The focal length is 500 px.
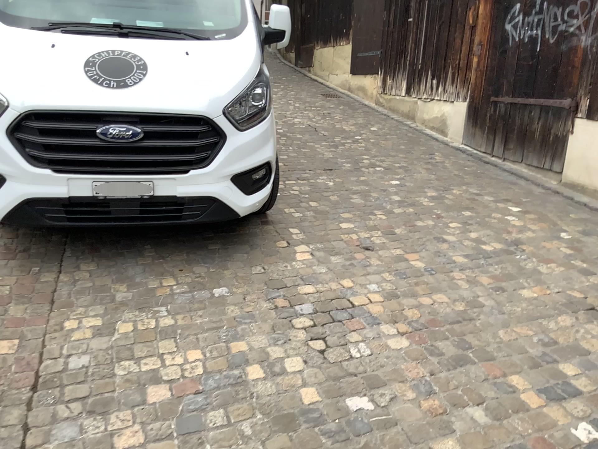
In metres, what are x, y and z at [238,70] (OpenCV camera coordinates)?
(-0.33, -0.91, 2.92)

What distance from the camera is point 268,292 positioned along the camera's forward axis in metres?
2.71

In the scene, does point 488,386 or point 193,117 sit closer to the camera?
point 488,386

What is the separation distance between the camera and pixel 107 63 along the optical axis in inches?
106

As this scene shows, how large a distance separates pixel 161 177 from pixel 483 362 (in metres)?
1.88

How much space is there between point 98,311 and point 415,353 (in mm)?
1551

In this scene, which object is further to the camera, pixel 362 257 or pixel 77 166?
pixel 362 257

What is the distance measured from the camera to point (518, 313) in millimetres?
2609

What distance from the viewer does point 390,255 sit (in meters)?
3.23

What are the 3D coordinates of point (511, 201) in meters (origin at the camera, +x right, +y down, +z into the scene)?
(1.95, -0.21, 4.45)

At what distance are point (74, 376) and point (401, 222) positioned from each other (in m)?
2.55

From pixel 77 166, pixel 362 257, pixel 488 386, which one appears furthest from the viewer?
pixel 362 257

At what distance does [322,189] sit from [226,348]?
240 centimetres

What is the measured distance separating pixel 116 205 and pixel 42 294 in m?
0.74

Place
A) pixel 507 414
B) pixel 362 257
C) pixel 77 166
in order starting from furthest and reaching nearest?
pixel 362 257 > pixel 77 166 > pixel 507 414

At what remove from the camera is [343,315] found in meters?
2.52

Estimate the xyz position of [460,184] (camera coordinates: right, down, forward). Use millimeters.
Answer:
(1634, -393, 4879)

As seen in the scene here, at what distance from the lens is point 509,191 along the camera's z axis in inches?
187

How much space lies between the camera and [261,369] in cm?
211

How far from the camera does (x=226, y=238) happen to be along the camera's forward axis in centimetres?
334

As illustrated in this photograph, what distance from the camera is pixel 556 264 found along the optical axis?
3188 millimetres

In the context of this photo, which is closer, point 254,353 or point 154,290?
point 254,353

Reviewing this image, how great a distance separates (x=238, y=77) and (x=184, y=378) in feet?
5.62
